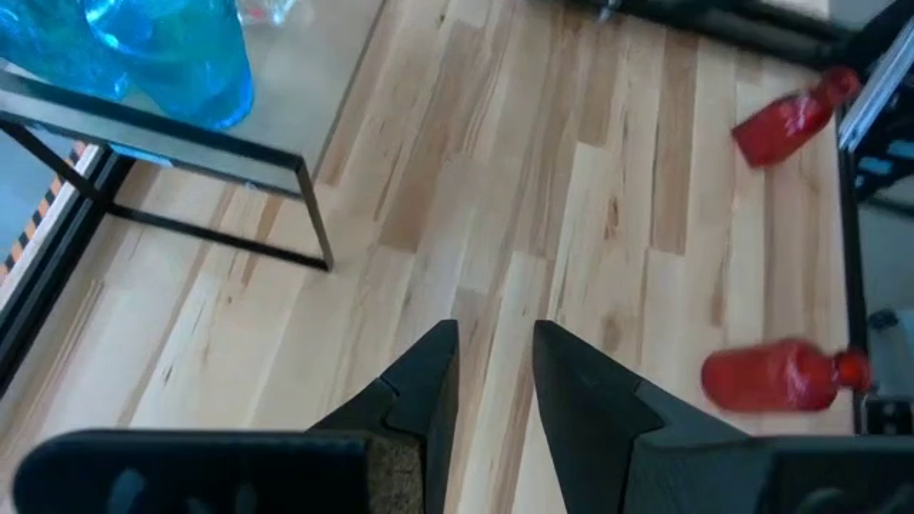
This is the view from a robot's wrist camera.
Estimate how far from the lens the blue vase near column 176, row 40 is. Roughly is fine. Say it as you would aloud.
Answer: two hundred twenty-five millimetres
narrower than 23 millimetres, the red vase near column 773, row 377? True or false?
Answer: false
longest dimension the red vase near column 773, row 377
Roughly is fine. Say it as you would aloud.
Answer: one hundred twenty-eight millimetres
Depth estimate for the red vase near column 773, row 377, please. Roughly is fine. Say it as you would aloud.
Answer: three hundred fifty-two millimetres
